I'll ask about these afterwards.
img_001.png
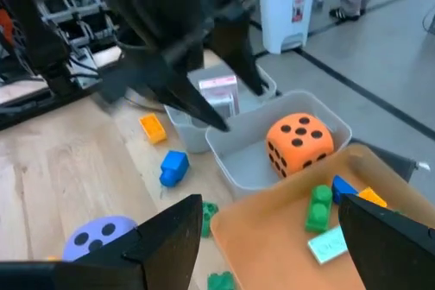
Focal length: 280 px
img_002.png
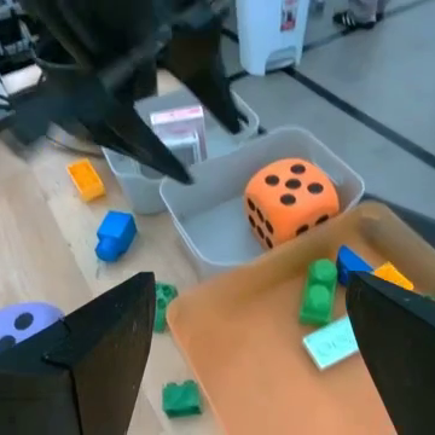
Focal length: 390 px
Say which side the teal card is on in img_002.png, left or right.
right
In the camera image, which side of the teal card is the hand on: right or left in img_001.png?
left
